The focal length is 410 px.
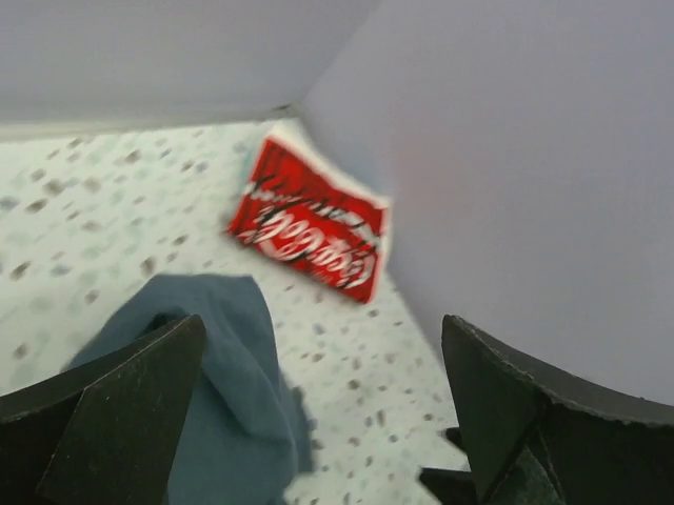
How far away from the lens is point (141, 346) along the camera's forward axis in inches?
4.28

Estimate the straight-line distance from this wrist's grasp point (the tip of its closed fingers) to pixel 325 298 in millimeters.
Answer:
516

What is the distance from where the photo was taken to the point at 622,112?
0.524 metres

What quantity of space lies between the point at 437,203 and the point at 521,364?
648 mm

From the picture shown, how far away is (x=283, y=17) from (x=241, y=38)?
69mm

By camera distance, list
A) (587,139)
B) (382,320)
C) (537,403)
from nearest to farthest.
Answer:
1. (537,403)
2. (587,139)
3. (382,320)

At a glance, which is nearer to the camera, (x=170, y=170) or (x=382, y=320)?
(x=170, y=170)

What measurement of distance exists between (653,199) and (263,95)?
630 millimetres

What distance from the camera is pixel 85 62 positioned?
1.573ft

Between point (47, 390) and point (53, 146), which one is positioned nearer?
point (47, 390)

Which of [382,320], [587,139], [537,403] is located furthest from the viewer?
[382,320]

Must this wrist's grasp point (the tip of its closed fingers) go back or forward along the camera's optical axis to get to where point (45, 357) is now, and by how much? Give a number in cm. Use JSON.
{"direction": "forward", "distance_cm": 25.8}

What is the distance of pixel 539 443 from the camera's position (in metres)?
0.077

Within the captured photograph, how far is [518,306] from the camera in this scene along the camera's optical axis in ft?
2.241

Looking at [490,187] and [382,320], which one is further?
[382,320]

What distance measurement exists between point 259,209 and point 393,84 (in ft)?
1.076

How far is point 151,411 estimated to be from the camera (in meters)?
0.106

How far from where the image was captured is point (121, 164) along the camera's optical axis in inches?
21.44

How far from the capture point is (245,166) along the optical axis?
67.6 centimetres

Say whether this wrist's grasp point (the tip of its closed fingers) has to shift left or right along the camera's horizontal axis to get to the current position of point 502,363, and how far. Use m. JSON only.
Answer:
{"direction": "right", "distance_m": 0.045}

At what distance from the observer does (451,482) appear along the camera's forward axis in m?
0.375

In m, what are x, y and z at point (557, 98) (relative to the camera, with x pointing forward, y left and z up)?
(0.564, -0.297, 0.219)

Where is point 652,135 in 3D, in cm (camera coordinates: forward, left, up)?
(51.2, -39.0, 15.3)

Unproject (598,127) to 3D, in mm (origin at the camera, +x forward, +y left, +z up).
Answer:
(545, -342, 172)

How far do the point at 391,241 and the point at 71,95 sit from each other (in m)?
0.552

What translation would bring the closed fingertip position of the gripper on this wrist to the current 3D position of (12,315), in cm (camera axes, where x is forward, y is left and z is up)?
(25.6, 32.2, -3.5)

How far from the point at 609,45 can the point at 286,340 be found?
22.54 inches
